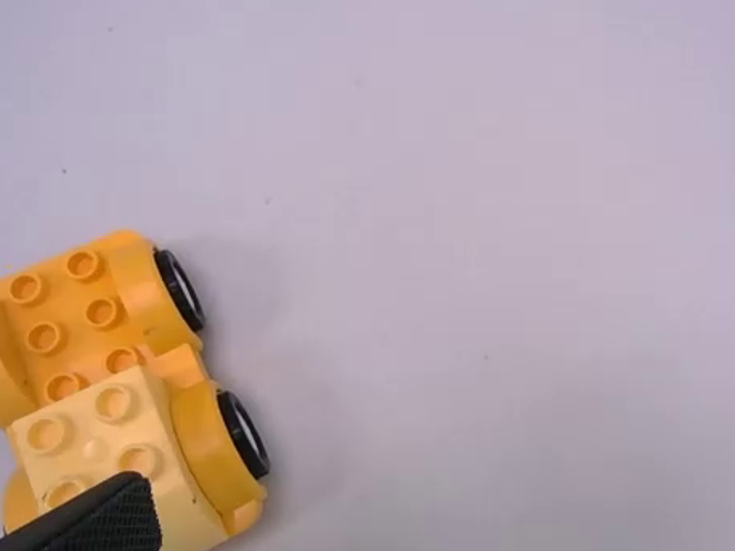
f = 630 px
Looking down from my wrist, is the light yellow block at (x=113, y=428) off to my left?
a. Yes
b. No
a.
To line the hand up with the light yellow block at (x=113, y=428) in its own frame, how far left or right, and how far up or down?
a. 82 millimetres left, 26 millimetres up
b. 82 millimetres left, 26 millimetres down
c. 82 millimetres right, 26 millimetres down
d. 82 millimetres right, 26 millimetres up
b.
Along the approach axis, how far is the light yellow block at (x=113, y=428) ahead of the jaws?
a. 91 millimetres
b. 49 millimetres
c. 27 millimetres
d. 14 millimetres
b.
